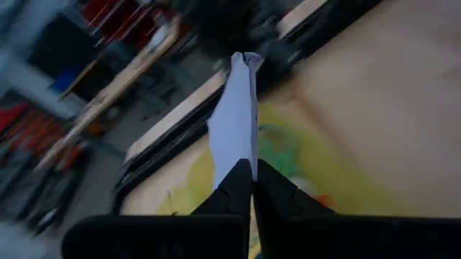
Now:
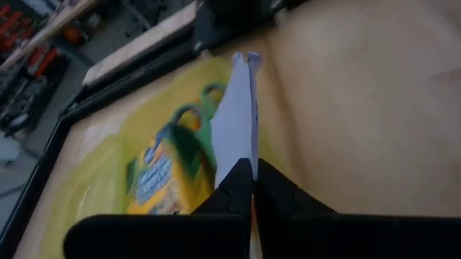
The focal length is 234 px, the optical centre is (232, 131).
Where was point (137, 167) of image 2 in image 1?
hidden
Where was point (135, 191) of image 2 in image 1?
hidden
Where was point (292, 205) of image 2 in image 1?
on the gripper
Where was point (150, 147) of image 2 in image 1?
hidden
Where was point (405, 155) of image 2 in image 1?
[431, 143]
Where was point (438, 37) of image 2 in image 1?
[421, 57]
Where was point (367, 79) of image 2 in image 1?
[379, 97]
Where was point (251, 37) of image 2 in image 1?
[272, 90]
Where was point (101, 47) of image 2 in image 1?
[121, 133]
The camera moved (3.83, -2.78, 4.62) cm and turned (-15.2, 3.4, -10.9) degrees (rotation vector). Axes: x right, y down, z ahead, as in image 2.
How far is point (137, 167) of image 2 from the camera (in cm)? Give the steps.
Same point in image 1: hidden, so can't triangulate
Estimated depth ≈ 21.9 cm
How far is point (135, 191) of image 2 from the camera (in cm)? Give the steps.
Same point in image 1: hidden, so can't triangulate
Estimated depth ≈ 20.5 cm
